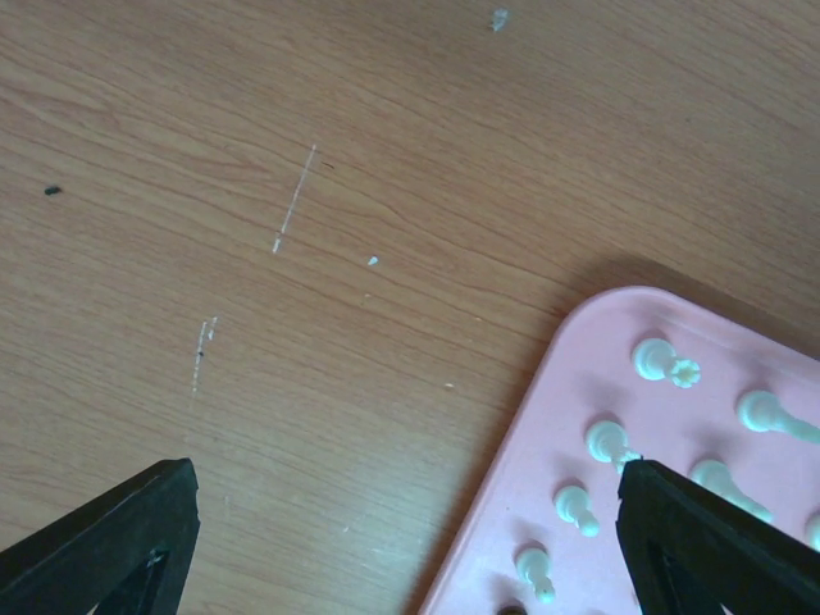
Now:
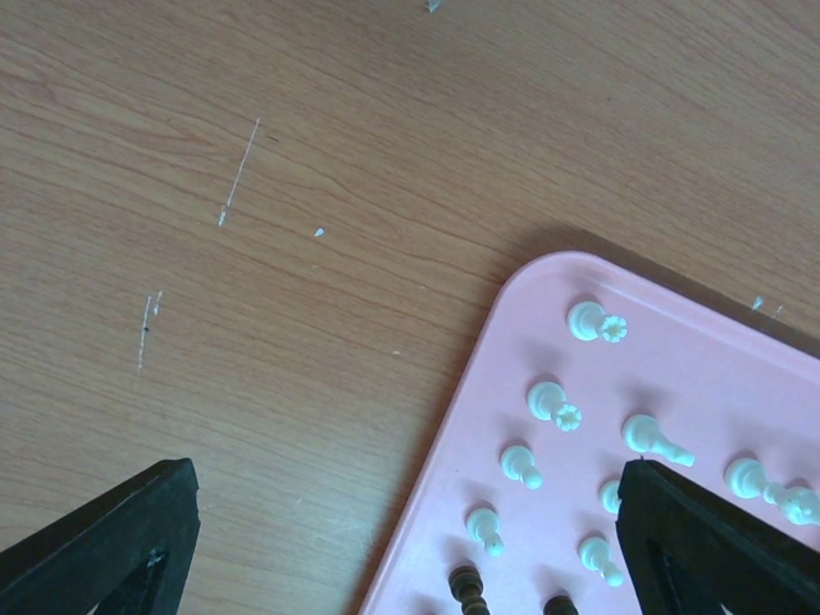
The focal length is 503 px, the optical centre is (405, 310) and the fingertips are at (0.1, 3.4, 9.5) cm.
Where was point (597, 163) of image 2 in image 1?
[672, 189]
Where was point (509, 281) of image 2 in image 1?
[570, 315]
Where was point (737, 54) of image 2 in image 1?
out of view
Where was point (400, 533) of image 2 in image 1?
[447, 570]
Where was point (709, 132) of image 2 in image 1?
[802, 155]
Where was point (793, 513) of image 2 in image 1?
out of view
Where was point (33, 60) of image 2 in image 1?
[101, 91]
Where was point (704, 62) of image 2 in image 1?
[801, 76]
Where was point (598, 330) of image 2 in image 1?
[668, 373]
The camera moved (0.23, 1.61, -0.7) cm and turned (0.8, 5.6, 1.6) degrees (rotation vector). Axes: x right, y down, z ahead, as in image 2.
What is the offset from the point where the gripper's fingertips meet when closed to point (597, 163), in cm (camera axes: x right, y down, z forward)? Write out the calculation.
Match in image 1: (672, 189)
Lens distortion: small
Without the rotation = (672, 189) rotated by (-0.8, -5.6, -1.6) degrees = (608, 195)
Shift in y = 195 - 163 = 32 px
Pixels from centre = 195 - 310 = -115 px
Depth = (focal length * move down - pixels from centre * move ahead) / shift = (503 * 1.61 - (-115) * (-0.7)) / 32 = (809.83 - 80.5) / 32 = 729.33 / 32 = 22.8 cm
Right of the camera = (x - centre x) * depth / focal length = (597 - 405) * 22.8 / 503 = 8.7 cm
Down from the camera = (y - centre y) * depth / focal length = (163 - 310) * 22.8 / 503 = -6.7 cm
From the fingertips = (right, down, depth) - fingertips = (8.7, -6.7, 22.8) - (0.1, 3.4, 9.5) = (8.6, -10.1, 13.3) cm
Would the fingertips close on that exact spot? no
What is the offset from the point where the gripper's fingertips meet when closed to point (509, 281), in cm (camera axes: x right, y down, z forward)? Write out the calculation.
Match in image 1: (570, 315)
Lens distortion: small
Without the rotation = (570, 315) rotated by (-0.8, -5.6, -1.6) degrees = (517, 318)
Shift in y = 318 - 281 = 37 px
Pixels from centre = 318 - 310 = 8 px
Depth = (focal length * move down - pixels from centre * move ahead) / shift = (503 * 1.61 - 8 * (-0.7)) / 37 = (809.83 - (-5.6)) / 37 = 815.43 / 37 = 22.0 cm
Right of the camera = (x - centre x) * depth / focal length = (509 - 405) * 22.0 / 503 = 4.5 cm
Down from the camera = (y - centre y) * depth / focal length = (281 - 310) * 22.0 / 503 = -1.3 cm
From the fingertips = (right, down, depth) - fingertips = (4.5, -1.3, 22.0) - (0.1, 3.4, 9.5) = (4.4, -4.7, 12.5) cm
Would the fingertips close on that exact spot? no
